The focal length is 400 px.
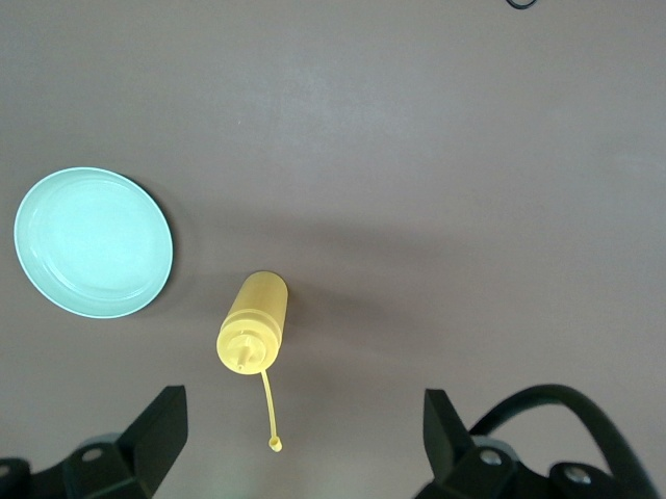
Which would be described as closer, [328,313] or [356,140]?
[356,140]

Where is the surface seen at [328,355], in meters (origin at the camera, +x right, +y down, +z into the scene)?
(-0.010, 0.150, 0.581)

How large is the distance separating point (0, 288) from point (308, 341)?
429 mm

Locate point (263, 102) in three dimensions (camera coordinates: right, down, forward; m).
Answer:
(-0.090, -0.186, 0.502)

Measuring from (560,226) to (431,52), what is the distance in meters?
0.29

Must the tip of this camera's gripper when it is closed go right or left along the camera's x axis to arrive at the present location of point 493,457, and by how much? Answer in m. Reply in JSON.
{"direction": "right", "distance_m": 0.052}

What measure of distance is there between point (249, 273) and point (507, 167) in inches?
14.66

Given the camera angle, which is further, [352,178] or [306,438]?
[306,438]

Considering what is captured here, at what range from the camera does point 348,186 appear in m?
0.53

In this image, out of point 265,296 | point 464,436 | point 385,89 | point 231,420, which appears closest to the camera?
point 464,436

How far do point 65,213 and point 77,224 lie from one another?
19mm

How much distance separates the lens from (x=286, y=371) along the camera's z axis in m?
0.59

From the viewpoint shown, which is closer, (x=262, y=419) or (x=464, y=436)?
(x=464, y=436)

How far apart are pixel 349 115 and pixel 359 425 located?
1.472 feet

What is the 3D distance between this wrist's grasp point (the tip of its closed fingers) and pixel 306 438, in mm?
504

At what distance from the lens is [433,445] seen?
0.438ft

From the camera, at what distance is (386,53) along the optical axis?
0.49 metres

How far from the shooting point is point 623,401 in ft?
2.01

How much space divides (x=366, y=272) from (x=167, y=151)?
0.31 meters

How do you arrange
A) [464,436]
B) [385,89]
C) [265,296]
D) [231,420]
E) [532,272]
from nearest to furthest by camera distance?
1. [464,436]
2. [265,296]
3. [385,89]
4. [532,272]
5. [231,420]

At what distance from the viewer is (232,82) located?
0.49m

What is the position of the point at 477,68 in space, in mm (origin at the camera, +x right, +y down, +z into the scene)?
(177, -229, 499)

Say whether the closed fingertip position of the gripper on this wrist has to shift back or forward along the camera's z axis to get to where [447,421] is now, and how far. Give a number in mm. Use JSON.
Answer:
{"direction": "back", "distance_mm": 41}

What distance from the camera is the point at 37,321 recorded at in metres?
0.56

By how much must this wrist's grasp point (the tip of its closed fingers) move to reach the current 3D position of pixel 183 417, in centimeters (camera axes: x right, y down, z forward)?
(-4.5, 0.2, -1.6)

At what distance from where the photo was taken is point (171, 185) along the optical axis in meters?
0.52

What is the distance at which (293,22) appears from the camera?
482mm
